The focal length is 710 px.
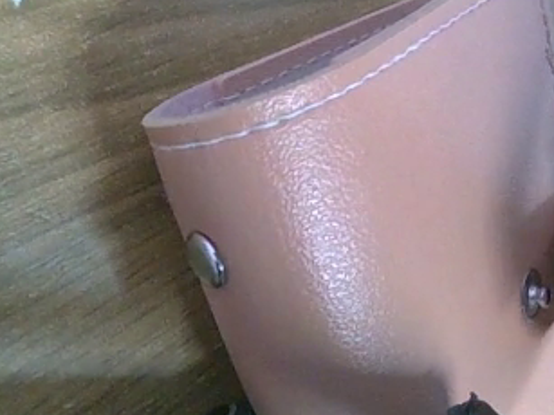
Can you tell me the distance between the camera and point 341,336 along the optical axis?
3.19 inches

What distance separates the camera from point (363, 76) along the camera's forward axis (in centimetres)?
7.8

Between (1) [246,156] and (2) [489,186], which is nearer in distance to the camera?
(1) [246,156]

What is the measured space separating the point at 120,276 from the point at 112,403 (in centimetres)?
1.5

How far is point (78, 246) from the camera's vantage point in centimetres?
8.2

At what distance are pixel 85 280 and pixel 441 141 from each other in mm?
46

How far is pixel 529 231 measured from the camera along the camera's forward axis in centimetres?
10.9

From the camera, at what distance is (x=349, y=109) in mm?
76

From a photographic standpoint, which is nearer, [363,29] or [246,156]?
[246,156]

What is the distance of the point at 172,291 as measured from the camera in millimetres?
91

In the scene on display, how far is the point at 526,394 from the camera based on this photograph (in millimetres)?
113

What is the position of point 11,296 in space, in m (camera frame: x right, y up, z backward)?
(-0.028, -0.009, -0.078)

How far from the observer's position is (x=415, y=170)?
86mm

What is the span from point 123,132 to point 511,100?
0.056 m

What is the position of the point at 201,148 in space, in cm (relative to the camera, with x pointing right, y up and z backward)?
(-0.8, 0.6, -7.4)

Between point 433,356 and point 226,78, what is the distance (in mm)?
45

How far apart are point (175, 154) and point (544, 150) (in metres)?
0.063

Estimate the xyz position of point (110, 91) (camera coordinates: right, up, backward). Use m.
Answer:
(-0.019, 0.013, -0.083)

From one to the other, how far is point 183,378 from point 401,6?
6.0 cm

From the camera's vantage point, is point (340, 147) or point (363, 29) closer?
point (340, 147)

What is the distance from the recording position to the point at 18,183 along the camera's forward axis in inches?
3.04
